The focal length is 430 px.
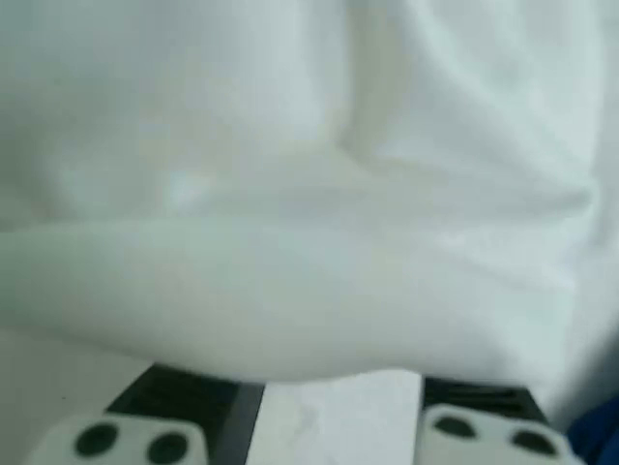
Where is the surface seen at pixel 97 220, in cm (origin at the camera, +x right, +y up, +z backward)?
(-6.5, 0.4, -12.7)

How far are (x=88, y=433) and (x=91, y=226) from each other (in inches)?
2.82

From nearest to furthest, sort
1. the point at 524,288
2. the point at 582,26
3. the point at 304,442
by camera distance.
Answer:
the point at 582,26
the point at 524,288
the point at 304,442

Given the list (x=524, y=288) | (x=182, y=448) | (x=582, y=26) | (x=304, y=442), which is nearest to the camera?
(x=182, y=448)

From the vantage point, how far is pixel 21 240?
0.424 feet

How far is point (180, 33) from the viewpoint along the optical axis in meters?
0.111

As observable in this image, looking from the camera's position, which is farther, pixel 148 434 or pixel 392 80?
pixel 392 80

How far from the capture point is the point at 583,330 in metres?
0.136

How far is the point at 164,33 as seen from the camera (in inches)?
4.37

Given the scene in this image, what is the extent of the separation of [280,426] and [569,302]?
0.102 m

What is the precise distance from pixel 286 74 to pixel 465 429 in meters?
0.091

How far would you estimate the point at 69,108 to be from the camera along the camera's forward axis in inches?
4.64

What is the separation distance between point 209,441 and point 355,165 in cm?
7.8

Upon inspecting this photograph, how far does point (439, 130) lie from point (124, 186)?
0.089m

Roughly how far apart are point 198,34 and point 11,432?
15.3cm

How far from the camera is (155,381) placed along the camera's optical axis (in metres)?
0.089

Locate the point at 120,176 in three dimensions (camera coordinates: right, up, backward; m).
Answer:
(-0.056, 0.016, -0.124)

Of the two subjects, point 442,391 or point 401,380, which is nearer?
point 442,391

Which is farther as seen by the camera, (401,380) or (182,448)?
(401,380)

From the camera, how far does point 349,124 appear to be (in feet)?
0.385

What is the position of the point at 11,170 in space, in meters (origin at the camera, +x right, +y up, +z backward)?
(-0.088, 0.018, -0.125)

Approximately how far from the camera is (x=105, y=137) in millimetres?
120

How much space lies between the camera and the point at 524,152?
0.118 m
